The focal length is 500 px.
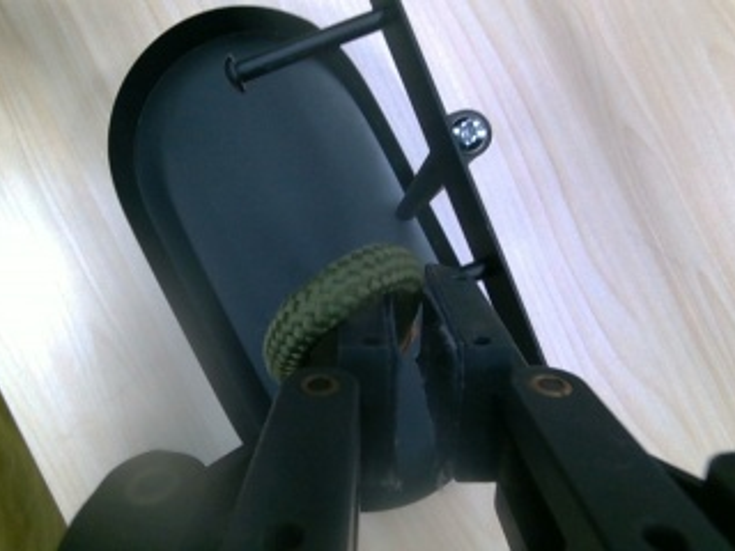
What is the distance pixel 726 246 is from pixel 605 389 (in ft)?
0.375

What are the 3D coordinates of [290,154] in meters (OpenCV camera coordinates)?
(-0.046, -0.073, 0.299)

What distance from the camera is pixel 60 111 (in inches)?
11.78

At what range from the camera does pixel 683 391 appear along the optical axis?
310 millimetres

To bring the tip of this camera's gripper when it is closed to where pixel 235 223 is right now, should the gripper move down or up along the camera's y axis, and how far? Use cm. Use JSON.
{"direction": "up", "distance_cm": 3.8}

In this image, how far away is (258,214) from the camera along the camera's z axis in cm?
30.1

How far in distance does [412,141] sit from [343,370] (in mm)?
248

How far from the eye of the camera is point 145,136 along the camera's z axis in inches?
11.78

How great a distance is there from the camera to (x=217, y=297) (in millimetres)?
304

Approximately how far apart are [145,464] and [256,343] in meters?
0.249

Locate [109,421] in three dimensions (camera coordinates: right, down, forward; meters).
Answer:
(-0.160, 0.091, 0.306)

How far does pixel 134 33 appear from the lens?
0.297m

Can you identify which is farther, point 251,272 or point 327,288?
point 251,272

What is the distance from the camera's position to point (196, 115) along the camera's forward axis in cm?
29.8

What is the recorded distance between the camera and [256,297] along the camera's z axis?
0.303 m

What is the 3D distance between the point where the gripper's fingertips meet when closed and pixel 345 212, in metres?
0.194

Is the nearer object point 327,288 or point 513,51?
point 327,288

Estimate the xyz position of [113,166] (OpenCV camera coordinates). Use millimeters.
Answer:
(-142, -61, 275)

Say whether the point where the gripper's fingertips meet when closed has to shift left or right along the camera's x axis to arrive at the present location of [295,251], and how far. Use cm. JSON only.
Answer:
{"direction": "left", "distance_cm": 5.1}

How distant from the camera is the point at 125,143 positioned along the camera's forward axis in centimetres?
28.8

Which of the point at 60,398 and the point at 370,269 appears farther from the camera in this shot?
the point at 60,398

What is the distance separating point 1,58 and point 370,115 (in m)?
0.228

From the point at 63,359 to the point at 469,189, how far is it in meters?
0.296

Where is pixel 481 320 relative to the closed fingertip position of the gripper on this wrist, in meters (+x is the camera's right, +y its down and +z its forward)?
(0.012, 0.001, -0.029)
